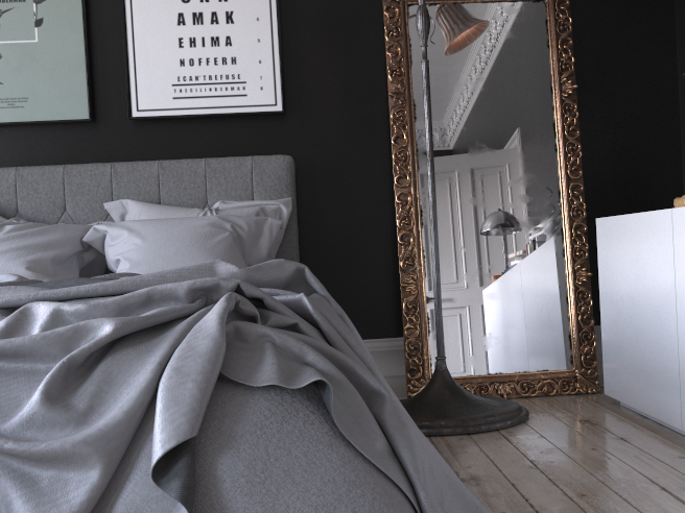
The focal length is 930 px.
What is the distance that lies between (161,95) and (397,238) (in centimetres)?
140

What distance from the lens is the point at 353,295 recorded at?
4.84m

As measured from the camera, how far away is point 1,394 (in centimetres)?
208

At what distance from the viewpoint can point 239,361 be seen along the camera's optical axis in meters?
2.14

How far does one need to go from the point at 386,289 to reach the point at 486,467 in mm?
1737

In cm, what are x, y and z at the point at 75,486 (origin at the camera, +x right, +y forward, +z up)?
(-55, 192, -47)

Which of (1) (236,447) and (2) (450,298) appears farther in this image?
(2) (450,298)

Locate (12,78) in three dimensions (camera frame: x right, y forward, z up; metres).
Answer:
(-1.65, 4.73, 0.89)

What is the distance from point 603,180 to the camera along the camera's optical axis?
16.0ft

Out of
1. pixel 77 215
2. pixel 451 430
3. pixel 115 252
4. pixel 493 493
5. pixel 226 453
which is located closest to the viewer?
pixel 226 453

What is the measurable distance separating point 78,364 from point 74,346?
7cm

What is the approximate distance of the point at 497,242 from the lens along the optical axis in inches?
186

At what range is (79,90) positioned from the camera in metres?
4.74

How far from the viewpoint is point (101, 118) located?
4.80 metres

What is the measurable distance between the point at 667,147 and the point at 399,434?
11.0ft

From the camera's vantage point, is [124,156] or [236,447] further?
[124,156]

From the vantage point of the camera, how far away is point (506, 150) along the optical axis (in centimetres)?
476

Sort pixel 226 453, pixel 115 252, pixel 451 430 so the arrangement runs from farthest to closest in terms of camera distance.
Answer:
pixel 115 252
pixel 451 430
pixel 226 453

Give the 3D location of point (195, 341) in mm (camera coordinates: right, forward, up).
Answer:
(-329, 2095, -192)

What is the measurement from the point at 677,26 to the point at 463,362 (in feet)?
6.98

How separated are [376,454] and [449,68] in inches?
123

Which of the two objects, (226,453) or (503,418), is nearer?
(226,453)

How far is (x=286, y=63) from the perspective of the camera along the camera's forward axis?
15.8ft
